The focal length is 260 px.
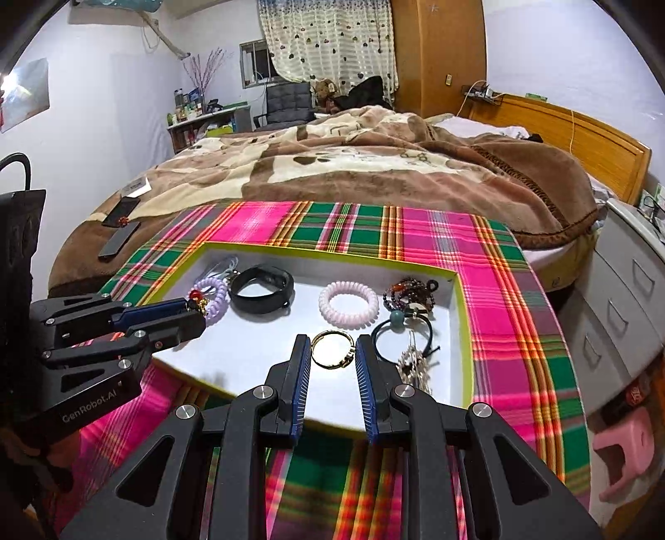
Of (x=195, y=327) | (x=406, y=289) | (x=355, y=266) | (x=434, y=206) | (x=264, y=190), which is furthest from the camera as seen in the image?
(x=264, y=190)

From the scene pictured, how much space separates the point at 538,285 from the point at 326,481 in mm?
306

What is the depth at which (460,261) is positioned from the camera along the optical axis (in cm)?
27.9

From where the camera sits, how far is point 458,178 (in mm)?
649

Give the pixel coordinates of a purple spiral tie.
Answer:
(213, 298)

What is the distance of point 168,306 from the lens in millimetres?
153

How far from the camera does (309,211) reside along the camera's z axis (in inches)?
15.24

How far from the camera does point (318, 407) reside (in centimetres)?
16.4

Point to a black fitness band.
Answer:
(261,291)

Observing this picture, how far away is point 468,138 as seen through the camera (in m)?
0.943

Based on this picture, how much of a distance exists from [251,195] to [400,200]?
0.370 m

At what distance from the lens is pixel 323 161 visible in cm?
74.3

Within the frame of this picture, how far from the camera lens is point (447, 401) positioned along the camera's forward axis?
0.521 feet

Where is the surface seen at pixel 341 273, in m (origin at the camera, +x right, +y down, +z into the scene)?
(0.011, -0.005, 0.250)

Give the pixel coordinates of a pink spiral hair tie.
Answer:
(348,308)

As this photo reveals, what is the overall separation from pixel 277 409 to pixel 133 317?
126 millimetres

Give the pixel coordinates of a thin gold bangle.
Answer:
[331, 350]

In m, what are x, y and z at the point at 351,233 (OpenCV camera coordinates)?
(0.028, -0.060, 0.333)

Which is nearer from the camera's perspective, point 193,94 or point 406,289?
point 406,289

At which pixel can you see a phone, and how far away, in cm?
(121, 235), 52.1 cm

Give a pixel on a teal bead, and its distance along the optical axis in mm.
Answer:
[397, 316], 208 mm

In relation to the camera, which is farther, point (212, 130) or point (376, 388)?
point (212, 130)

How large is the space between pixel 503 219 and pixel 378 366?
1.883ft
